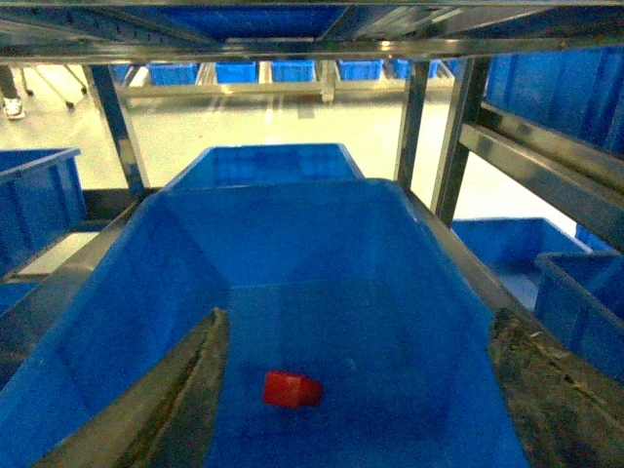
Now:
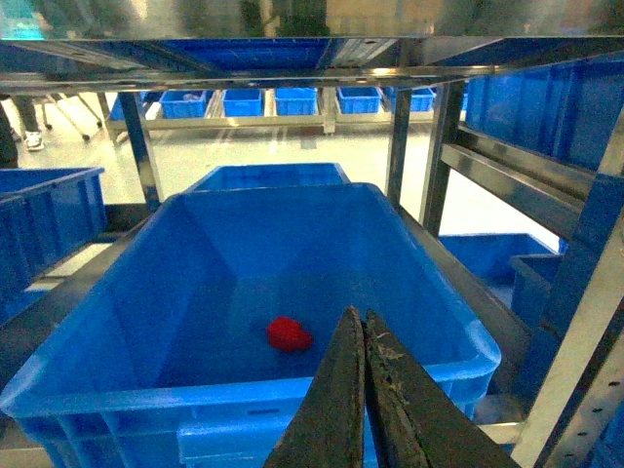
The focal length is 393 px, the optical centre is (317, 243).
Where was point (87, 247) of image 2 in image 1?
[66, 237]
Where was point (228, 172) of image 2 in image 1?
[220, 153]
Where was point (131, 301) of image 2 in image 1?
[94, 353]
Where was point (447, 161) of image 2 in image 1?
[464, 142]
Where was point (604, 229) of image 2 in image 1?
out of view
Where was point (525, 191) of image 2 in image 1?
[568, 188]
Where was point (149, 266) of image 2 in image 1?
[120, 297]
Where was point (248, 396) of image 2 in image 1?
out of view
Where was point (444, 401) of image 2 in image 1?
on the gripper
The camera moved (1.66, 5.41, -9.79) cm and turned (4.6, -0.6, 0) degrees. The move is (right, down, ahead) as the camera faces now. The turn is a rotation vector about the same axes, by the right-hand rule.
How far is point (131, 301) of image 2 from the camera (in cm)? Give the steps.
Same point in image 1: (94, 353)
Lens distortion: small
Without the rotation = (94, 353) rotated by (-4.6, 0.6, 0) degrees = (94, 387)
Parallax in y = 387 - 301 = 86 px
Pixels from centre = 387 - 243 = 144 px
Depth = (focal length · move down - pixels from centre · move ahead) / parallax = (393 · 5.41 - 144 · (-9.79)) / 86 = (2126.13 - (-1409.76)) / 86 = 3535.89 / 86 = 41.1 cm
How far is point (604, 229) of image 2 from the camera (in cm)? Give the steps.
Same point in image 1: out of view, so can't triangulate
Depth by eye ≈ 31.1 cm
